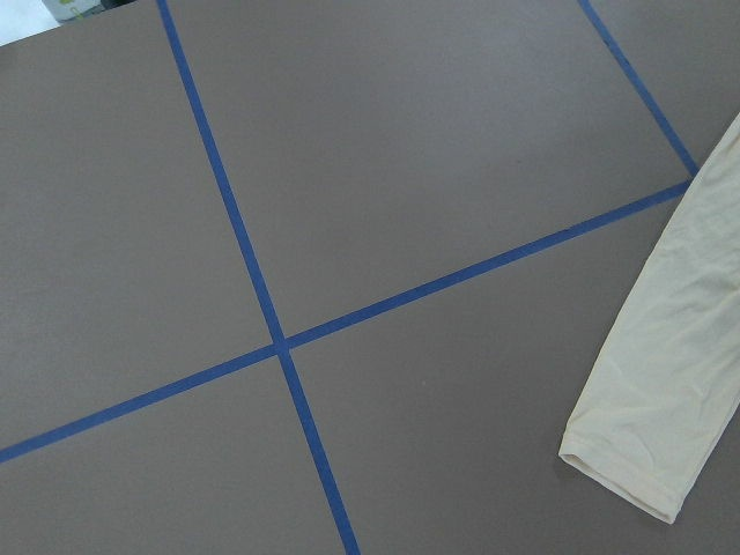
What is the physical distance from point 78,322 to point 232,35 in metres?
0.315

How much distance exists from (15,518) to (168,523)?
0.392 ft

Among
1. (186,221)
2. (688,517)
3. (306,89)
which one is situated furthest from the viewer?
(306,89)

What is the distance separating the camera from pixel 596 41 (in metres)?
0.532

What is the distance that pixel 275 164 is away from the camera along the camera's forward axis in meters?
0.498

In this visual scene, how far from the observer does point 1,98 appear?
1.724 feet

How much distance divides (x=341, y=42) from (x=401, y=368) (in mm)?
329

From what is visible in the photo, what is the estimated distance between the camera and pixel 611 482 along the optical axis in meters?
0.407

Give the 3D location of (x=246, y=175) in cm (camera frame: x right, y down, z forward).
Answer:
(-11.4, -9.7, 49.5)

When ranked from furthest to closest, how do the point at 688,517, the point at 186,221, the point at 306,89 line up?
the point at 306,89 > the point at 186,221 > the point at 688,517

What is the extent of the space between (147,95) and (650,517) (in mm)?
570

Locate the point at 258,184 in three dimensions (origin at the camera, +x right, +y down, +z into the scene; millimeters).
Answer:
(-102, -88, 492)

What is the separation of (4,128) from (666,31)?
2.152ft

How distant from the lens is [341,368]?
0.440m

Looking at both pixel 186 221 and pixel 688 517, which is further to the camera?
pixel 186 221

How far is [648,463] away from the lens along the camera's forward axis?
41.0cm

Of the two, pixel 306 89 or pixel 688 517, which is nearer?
pixel 688 517

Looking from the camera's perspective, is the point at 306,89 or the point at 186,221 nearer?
the point at 186,221

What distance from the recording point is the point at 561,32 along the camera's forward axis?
536mm

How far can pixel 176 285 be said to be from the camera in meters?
0.464

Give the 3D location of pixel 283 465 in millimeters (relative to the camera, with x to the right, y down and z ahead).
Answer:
(-67, 144, 418)

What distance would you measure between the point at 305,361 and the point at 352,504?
11.6 cm

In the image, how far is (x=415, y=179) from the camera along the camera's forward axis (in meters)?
0.491
